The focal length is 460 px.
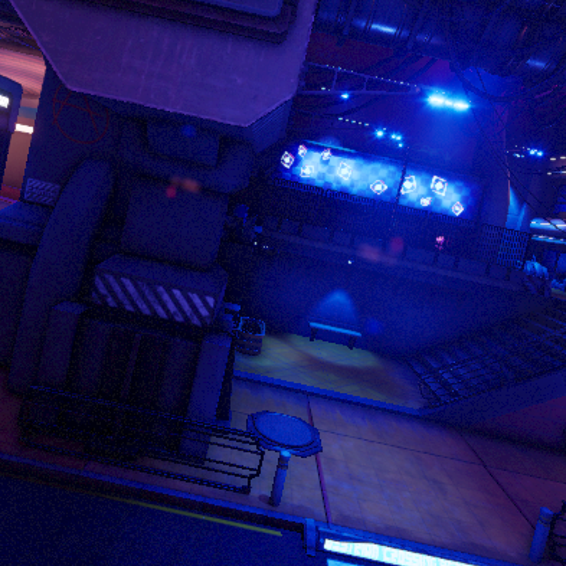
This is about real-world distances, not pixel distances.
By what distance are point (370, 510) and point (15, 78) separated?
148 ft

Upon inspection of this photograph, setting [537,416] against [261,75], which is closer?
[261,75]

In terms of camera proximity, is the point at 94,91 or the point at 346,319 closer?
the point at 94,91

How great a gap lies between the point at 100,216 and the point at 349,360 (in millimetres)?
12403

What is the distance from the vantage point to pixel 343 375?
18.5 metres

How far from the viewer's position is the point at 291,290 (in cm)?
2197

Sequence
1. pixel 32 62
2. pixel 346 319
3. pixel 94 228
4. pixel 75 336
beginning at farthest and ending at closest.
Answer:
pixel 32 62, pixel 346 319, pixel 94 228, pixel 75 336

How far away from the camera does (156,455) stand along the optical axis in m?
10.8

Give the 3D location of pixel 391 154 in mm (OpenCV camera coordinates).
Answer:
(6645, -8074, 27883)

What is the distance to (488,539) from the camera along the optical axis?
35.7 ft

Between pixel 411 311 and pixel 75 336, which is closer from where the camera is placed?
pixel 75 336

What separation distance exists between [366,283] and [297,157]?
9.54 meters

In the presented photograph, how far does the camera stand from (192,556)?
8.63 metres

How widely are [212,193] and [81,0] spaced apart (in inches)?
188

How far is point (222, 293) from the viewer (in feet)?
40.7

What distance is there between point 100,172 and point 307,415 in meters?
9.29

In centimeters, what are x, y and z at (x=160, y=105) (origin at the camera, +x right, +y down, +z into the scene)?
(-211, -305, 745)

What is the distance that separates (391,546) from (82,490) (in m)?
6.05

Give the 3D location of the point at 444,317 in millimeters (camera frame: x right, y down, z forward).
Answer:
(7528, 1426, 22433)

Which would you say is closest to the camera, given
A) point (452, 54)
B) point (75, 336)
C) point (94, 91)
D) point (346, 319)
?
point (94, 91)

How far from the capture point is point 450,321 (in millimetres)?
22490

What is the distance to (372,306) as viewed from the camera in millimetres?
22232

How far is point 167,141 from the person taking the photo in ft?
32.4
